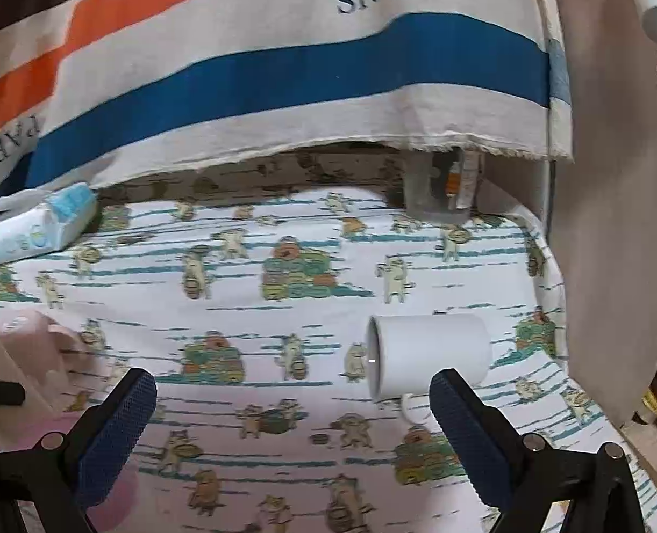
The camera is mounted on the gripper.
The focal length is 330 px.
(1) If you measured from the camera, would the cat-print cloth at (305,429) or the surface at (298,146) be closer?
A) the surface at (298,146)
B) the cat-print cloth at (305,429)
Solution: B) the cat-print cloth at (305,429)
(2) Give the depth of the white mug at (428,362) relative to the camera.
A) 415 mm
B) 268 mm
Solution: B) 268 mm
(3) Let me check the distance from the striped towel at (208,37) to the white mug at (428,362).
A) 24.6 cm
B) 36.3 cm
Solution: B) 36.3 cm
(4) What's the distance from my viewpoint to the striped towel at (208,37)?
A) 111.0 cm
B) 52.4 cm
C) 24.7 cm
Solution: C) 24.7 cm
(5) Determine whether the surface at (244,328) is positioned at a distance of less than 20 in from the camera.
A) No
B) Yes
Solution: B) Yes
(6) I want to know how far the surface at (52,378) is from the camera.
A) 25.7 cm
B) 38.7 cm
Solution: A) 25.7 cm
